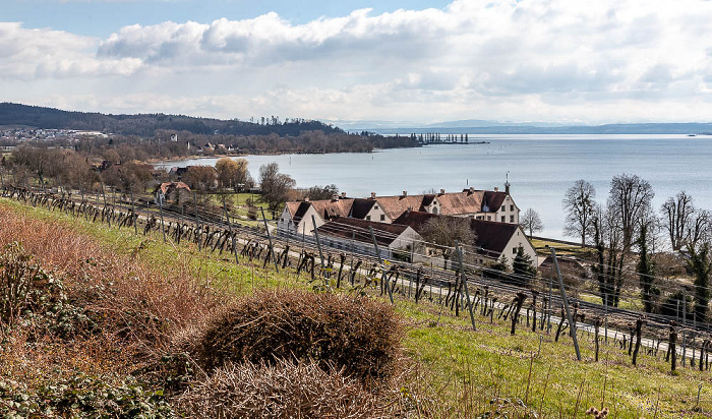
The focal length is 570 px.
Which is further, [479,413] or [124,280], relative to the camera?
[124,280]

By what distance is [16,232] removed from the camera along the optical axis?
1126cm

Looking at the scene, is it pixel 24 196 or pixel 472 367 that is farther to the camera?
pixel 24 196

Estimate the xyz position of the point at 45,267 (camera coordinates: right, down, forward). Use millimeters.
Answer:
(-5099, 960, 9328)

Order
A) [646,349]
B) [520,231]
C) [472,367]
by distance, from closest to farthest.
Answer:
[472,367] → [646,349] → [520,231]

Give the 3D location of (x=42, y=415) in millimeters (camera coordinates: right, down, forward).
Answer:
(-2652, 1741, 4805)

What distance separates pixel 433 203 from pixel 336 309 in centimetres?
5514

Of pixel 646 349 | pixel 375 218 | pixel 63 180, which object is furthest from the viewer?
pixel 63 180

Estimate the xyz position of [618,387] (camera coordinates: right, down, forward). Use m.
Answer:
(4.21, 2.86, 9.11)

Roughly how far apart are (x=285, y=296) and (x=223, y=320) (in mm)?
717

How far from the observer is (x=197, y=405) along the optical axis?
503 cm

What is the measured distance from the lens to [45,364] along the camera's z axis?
641 centimetres

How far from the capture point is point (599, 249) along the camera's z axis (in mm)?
46062

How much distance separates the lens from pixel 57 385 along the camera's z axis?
523 cm

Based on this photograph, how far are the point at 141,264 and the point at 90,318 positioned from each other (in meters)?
2.41

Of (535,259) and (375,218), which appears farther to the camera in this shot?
(375,218)

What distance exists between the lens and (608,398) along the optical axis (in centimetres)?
783

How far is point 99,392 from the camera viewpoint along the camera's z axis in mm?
5090

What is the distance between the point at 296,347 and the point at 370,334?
2.58ft

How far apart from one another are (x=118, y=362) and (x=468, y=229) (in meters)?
40.0

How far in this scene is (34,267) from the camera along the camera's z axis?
28.2ft

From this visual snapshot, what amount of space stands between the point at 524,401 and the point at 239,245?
2997 cm

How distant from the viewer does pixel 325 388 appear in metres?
4.78
